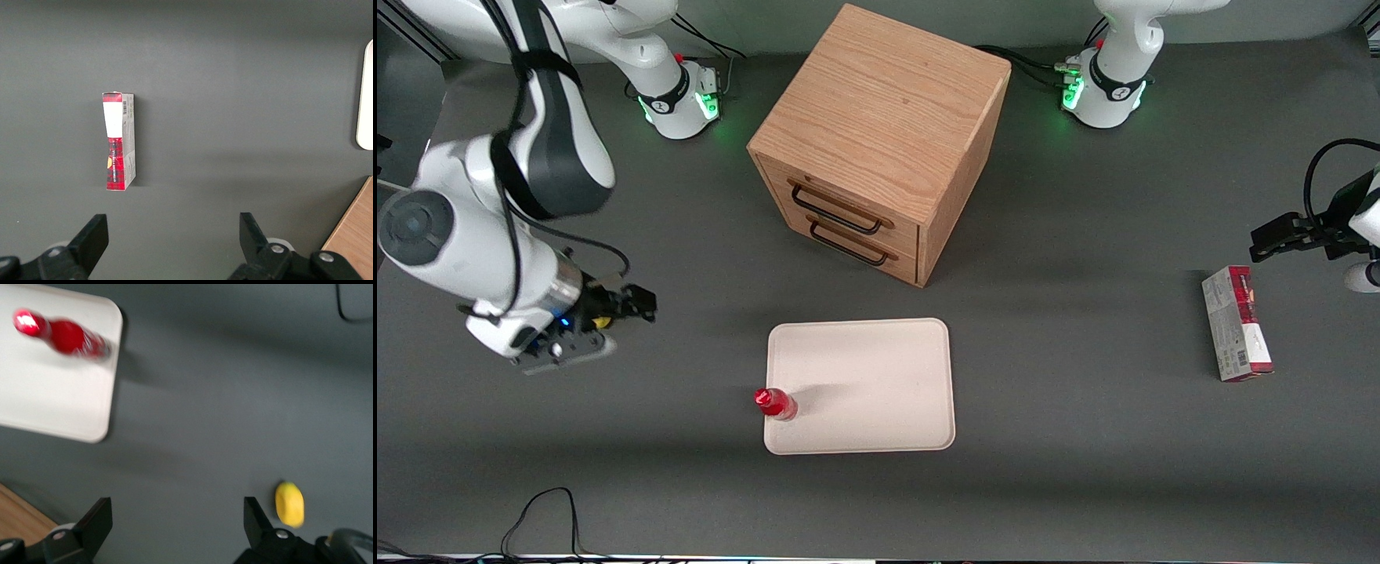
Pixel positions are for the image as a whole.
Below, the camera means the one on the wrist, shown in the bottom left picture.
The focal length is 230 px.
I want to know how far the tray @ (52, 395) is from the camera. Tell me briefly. Relative to the camera, the tray @ (52, 395) sits at a depth of 0.435 m.
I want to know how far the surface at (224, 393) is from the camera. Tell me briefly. Relative to the camera, the surface at (224, 393) sits at a depth of 0.431 m.
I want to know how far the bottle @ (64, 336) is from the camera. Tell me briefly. Relative to the camera, the bottle @ (64, 336) sits at a depth of 0.289 m.
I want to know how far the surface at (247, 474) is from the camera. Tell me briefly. Relative to the camera, the surface at (247, 474) sits at a depth of 0.455 m.
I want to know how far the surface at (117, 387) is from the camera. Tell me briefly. Relative to the camera, the surface at (117, 387) sits at a depth of 0.432 m.
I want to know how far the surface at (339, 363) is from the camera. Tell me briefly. Relative to the camera, the surface at (339, 363) sits at a depth of 0.420 m.
